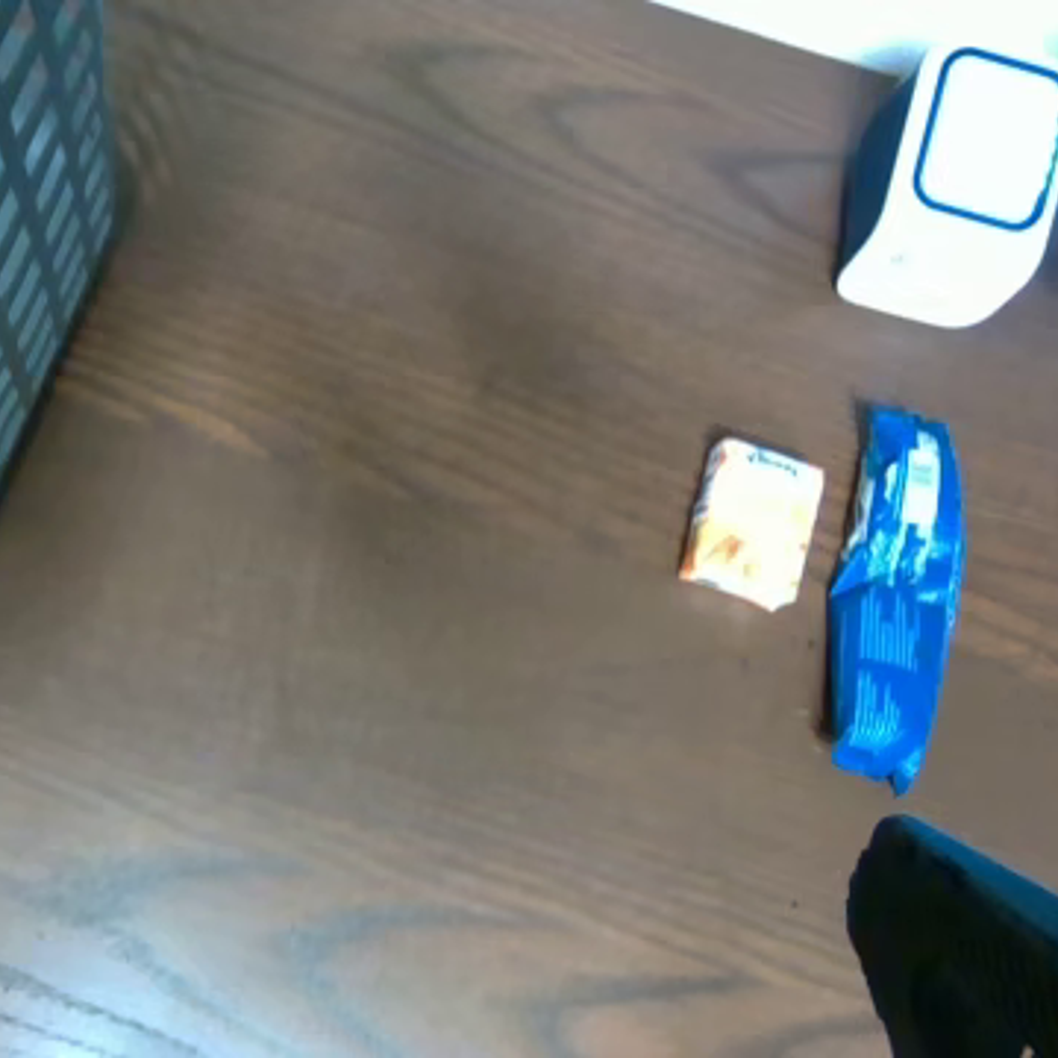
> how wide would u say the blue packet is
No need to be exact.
about 59mm
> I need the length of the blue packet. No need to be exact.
about 185mm
